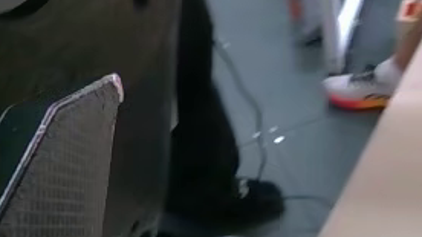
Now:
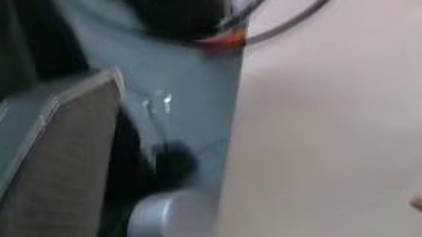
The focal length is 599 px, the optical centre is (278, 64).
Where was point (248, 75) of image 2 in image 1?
[376, 157]
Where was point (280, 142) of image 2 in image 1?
out of view
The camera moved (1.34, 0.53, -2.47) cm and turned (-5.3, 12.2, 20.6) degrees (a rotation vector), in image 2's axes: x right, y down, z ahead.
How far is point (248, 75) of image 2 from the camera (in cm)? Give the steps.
Same point in image 1: (376, 157)
Lens distortion: small
With the camera's turn undone = (376, 157) rotated by (5.3, -12.2, -20.6) degrees = (266, 84)
Disparity in x = 266 - 248 = 18 px
Pixels from centre = 266 - 278 = -12 px
Depth = (focal length * move right - pixels from centre * move ahead) / disparity = (599 * 1.34 - (-12) * (-2.47)) / 18 = (802.66 - 29.64) / 18 = 773.02 / 18 = 42.9 cm
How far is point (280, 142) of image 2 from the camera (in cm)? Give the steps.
Same point in image 1: out of view, so can't triangulate
Depth ~ 39.3 cm
